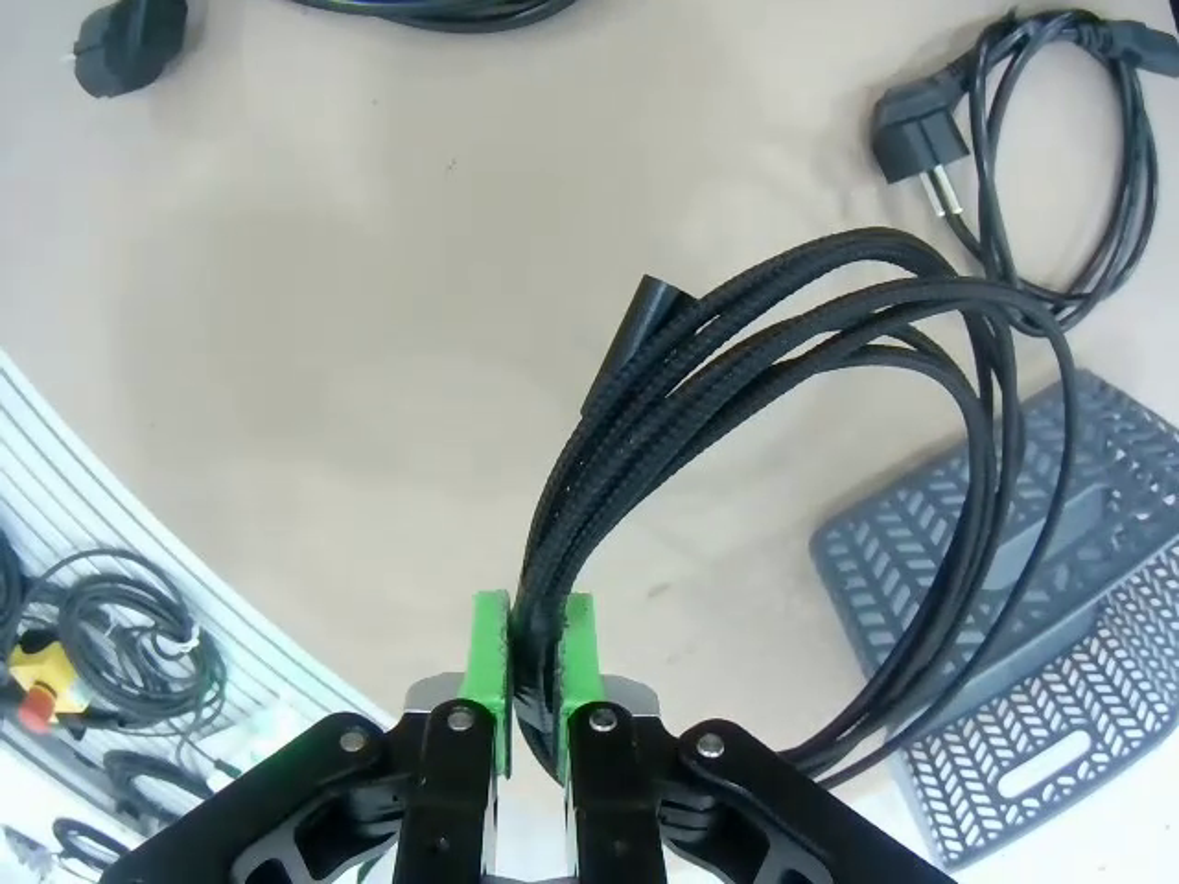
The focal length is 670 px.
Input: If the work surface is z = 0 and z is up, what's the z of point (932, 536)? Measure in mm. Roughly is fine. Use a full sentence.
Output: Point (932, 536) is 47 mm above the work surface.
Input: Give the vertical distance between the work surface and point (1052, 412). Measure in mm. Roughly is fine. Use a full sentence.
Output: Measured up from the work surface, point (1052, 412) is at 17 mm.
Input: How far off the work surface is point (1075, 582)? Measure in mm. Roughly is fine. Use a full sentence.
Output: Point (1075, 582) is 114 mm above the work surface.
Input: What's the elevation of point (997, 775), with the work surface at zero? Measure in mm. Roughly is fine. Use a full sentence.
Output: Point (997, 775) is 71 mm above the work surface.
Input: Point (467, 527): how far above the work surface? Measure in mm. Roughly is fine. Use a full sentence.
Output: Point (467, 527) is 0 mm above the work surface.
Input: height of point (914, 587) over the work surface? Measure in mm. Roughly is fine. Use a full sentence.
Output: Relative to the work surface, the height of point (914, 587) is 68 mm.
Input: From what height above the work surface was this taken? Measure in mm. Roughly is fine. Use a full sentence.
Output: The camera is 251 mm above the work surface.
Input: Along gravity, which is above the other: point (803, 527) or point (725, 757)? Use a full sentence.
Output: The one that's higher is point (725, 757).
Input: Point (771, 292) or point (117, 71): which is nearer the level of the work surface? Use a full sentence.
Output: The one that's lower is point (117, 71).
